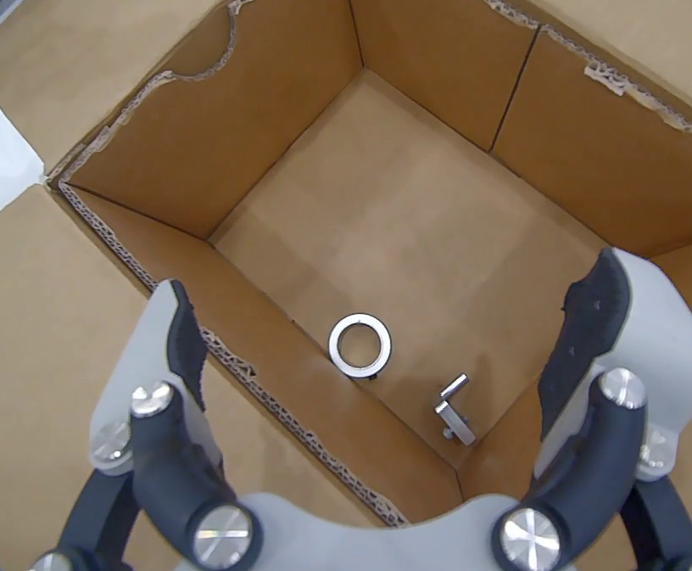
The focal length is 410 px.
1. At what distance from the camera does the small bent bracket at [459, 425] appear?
Depth: 30.2 cm.
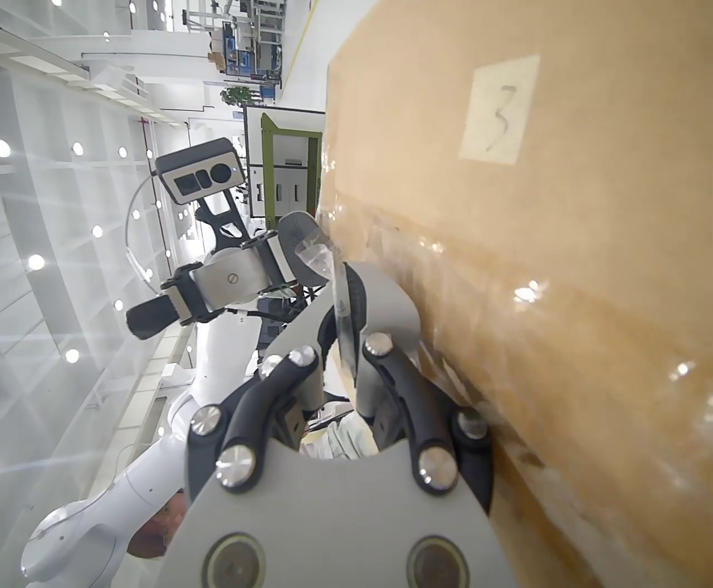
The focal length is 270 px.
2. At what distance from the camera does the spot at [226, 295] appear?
Depth: 22.4 cm.
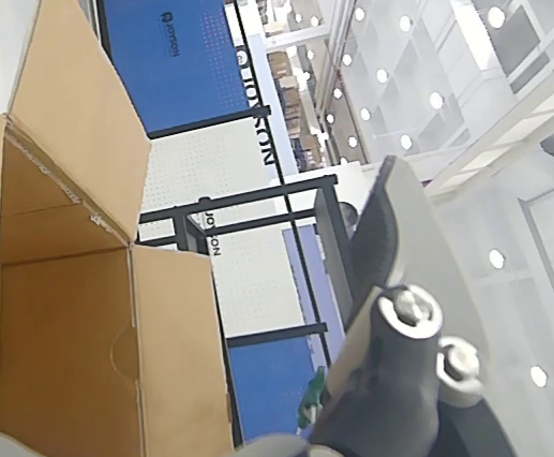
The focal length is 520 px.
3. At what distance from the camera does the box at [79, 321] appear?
Depth: 52.7 cm.
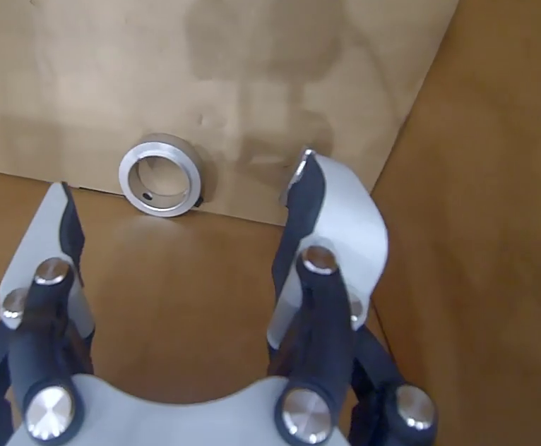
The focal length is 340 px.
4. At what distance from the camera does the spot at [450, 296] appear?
Depth: 14.1 cm.
